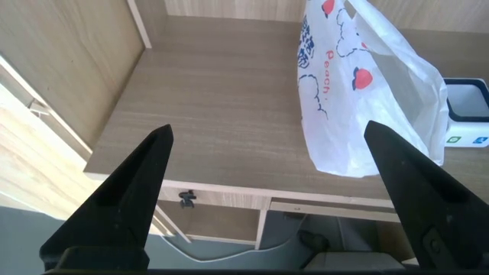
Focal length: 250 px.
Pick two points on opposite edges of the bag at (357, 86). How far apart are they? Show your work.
True size ≈ 22.0 cm
Edges: (299, 92), (442, 78)
Apparent size = √((442 − 299)² + (92 − 78)²) = 144 px
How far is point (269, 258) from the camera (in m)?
1.009
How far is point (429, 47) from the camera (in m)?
0.615
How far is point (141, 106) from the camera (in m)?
0.496
